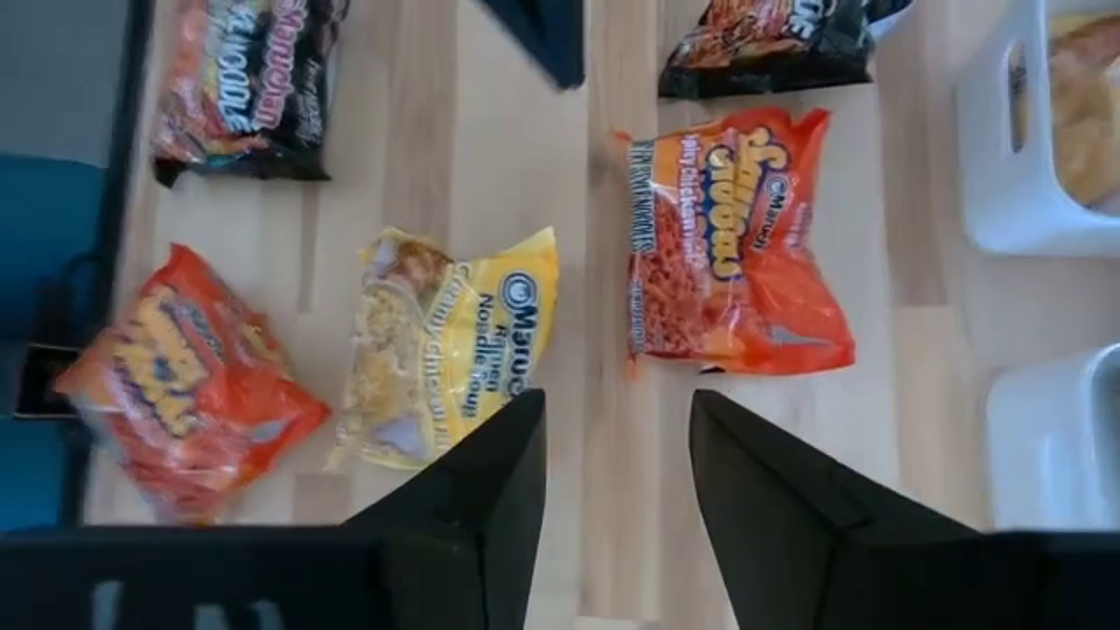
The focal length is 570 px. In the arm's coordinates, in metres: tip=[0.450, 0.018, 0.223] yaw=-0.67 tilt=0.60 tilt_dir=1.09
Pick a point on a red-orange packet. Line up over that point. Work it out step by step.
Red-orange packet: at (737, 312)
Spot straight below the gripper: (639, 435)
Gap right in the image ≈ 0.049 m
Gap up in the image ≈ 0.058 m
Image right, in the arm's axes = (cos(yaw), sin(yaw)) = (cos(-0.67), sin(-0.67)) = (0.784, -0.621)
Image up, in the arm's axes = (-sin(yaw), cos(yaw)) = (0.621, 0.784)
Move = gap right · image right + gap up · image up = 0.049 · (0.784, -0.621) + 0.058 · (0.621, 0.784) = (0.074, 0.015) m
Target = tip + move = (0.450, 0.018) + (0.074, 0.015) = (0.524, 0.033) m
Distance to move = √(0.074² + 0.015²) = 0.076 m
Already lined up (within 0.02 m)? 0.076 ≥ 0.02, so no
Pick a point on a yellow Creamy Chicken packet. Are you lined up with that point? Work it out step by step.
Yellow Creamy Chicken packet: at (452, 322)
Spot straight below the gripper: (639, 435)
Gap right in the image ≈ -0.100 m
Gap up in the image ≈ 0.059 m
Image right, in the arm's axes = (cos(yaw), sin(yaw)) = (cos(-0.67), sin(-0.67)) = (0.784, -0.621)
Image up, in the arm's axes = (-sin(yaw), cos(yaw)) = (0.621, 0.784)
Move = gap right · image right + gap up · image up = -0.100 · (0.784, -0.621) + 0.059 · (0.621, 0.784) = (-0.042, 0.108) m
Target = tip + move = (0.450, 0.018) + (-0.042, 0.108) = (0.408, 0.126) m
Distance to move = √((-0.042)² + 0.108²) = 0.116 m
Lined up (within 0.02 m)? 0.116 ≥ 0.02, so no
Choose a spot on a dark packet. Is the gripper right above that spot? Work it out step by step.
Dark packet: at (247, 98)
Spot straight below the gripper: (639, 435)
Gap right in the image ≈ -0.231 m
Gap up in the image ≈ 0.196 m
Image right, in the arm's axes = (cos(yaw), sin(yaw)) = (cos(-0.67), sin(-0.67)) = (0.784, -0.621)
Image up, in the arm's axes = (-sin(yaw), cos(yaw)) = (0.621, 0.784)
Move = gap right · image right + gap up · image up = -0.231 · (0.784, -0.621) + 0.196 · (0.621, 0.784) = (-0.059, 0.297) m
Target = tip + move = (0.450, 0.018) + (-0.059, 0.297) = (0.391, 0.315) m
Distance to move = √((-0.059)² + 0.297²) = 0.303 m
Lined up (within 0.02 m)? 0.303 ≥ 0.02, so no
